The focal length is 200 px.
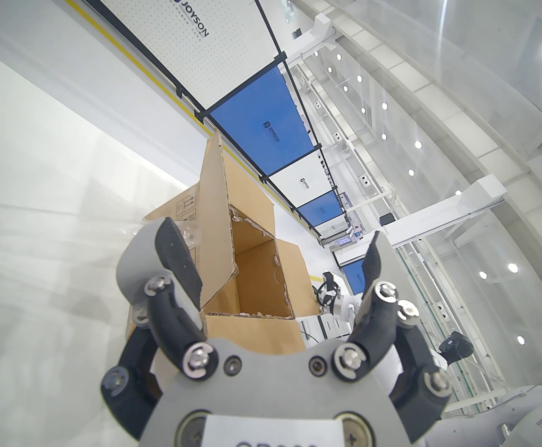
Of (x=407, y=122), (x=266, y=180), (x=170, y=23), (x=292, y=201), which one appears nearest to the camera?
(x=170, y=23)

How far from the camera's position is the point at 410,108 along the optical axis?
16.438 ft

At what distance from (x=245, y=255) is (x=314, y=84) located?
788.6 cm

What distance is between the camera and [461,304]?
215.53 inches

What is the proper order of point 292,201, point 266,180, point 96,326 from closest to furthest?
point 96,326 → point 266,180 → point 292,201

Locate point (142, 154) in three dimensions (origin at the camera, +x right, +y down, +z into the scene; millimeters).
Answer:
(-903, -473, 1338)

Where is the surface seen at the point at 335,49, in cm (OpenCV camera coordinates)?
(190.7, -554.6, 615.8)

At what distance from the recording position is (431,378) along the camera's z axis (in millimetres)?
62

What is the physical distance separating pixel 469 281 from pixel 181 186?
795.7 cm

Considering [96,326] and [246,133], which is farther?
[246,133]

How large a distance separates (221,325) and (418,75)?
6617 mm

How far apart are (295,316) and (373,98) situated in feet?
24.128

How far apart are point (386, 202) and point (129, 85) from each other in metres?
6.835

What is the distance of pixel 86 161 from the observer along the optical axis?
1.164ft

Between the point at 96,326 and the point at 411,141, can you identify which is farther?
the point at 411,141

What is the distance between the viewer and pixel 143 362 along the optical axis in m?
0.073

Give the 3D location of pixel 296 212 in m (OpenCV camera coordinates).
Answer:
(0.494, -0.263, 4.629)

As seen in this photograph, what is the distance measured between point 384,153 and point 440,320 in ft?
17.574

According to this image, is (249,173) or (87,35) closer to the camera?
(87,35)

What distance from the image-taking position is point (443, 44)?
141.09 inches

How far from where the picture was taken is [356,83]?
20.284 feet

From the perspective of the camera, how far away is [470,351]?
4.831ft

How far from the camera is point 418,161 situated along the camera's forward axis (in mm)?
5456
